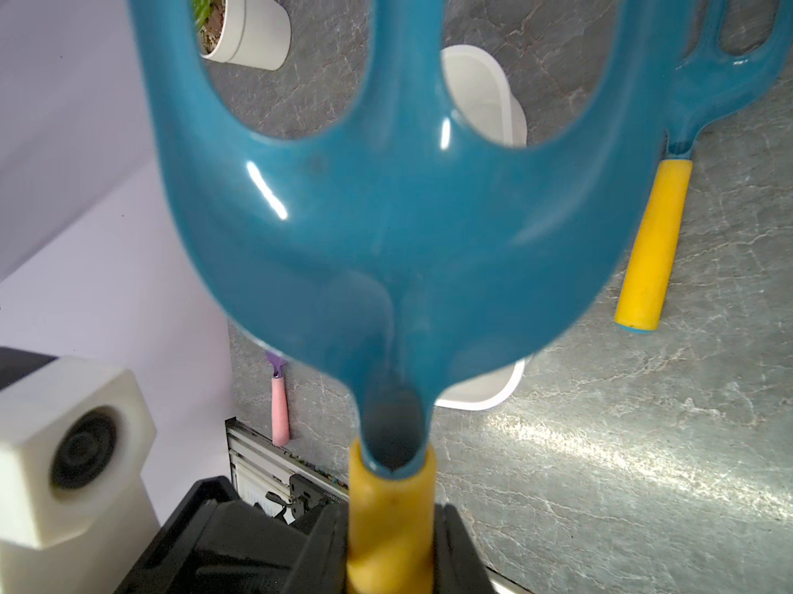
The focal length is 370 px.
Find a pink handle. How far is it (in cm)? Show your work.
Location: (280, 417)
Opposite edges: (278, 377), (281, 446)
Span in the image = √((281 - 278)² + (446 - 377)²) = 69 px
True span ≈ 9.9 cm
Depth = focal length · true span / span in the image = 370 · 9.9 / 69 = 53.1 cm
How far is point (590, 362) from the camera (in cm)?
28.3
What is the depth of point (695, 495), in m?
0.252
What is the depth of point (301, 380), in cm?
52.9
